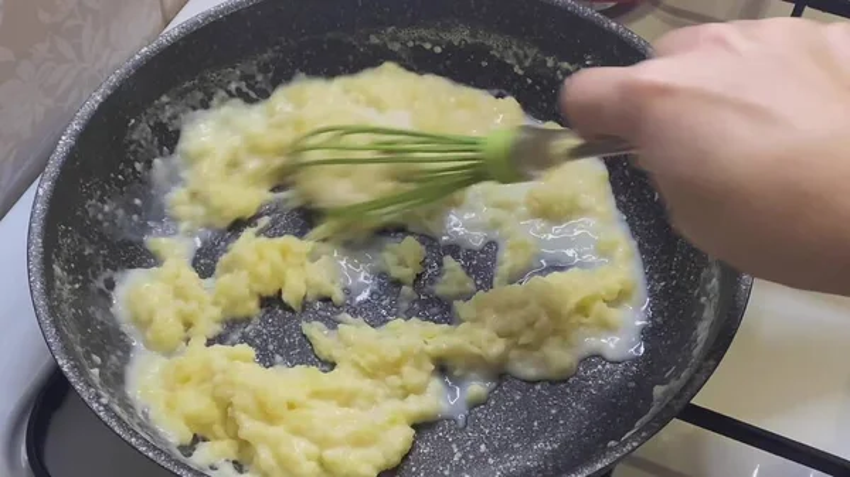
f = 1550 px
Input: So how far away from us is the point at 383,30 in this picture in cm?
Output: 65.4 cm
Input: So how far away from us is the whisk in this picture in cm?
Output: 59.1 cm
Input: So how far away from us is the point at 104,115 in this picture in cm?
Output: 59.2 cm
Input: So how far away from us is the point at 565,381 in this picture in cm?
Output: 58.2 cm
